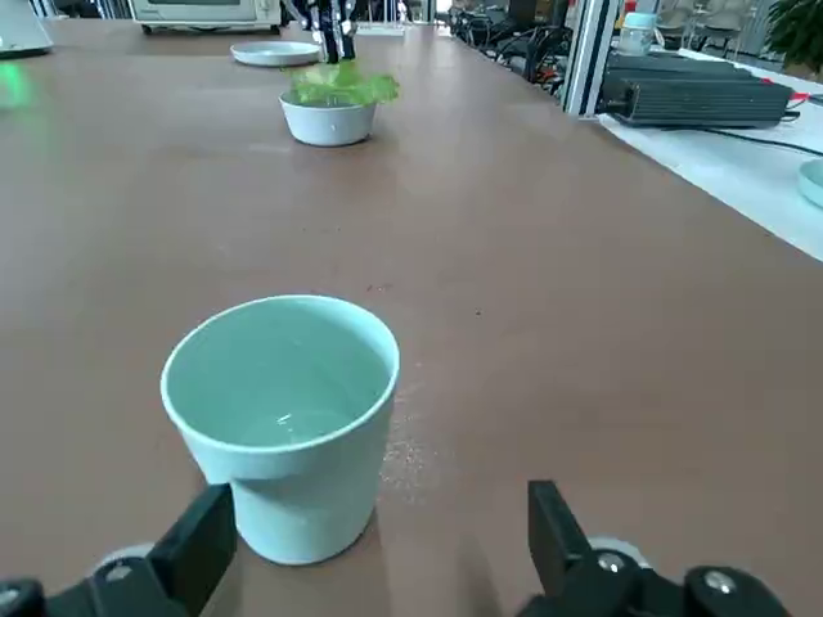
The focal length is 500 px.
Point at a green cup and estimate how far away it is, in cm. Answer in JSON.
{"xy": [277, 399], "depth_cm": 21.8}
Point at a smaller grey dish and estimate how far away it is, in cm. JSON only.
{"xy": [328, 127], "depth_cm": 57.5}
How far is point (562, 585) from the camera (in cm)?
10.2
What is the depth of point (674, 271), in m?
0.388
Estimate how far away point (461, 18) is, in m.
1.435
